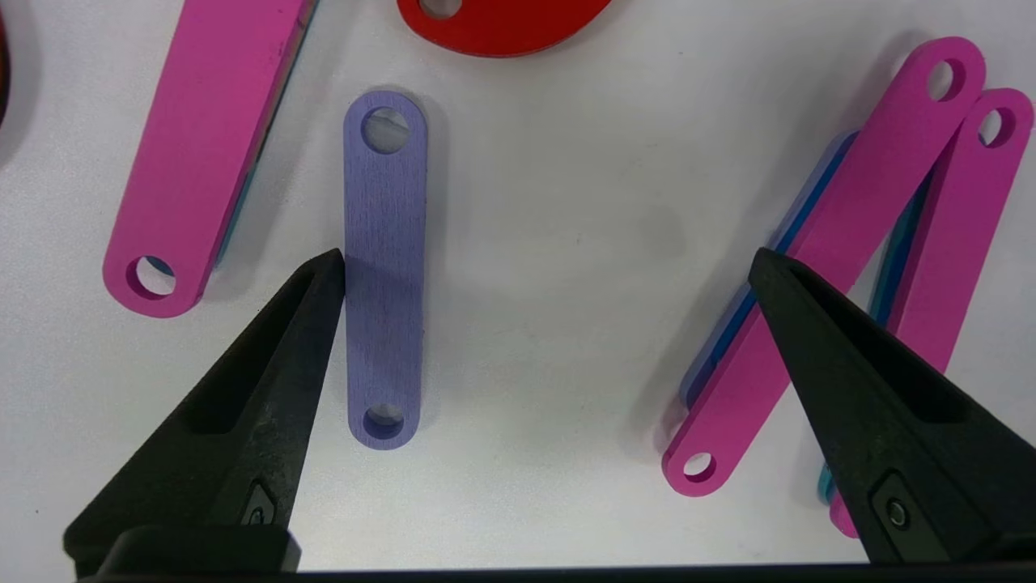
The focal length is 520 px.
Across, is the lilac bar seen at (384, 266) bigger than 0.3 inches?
yes
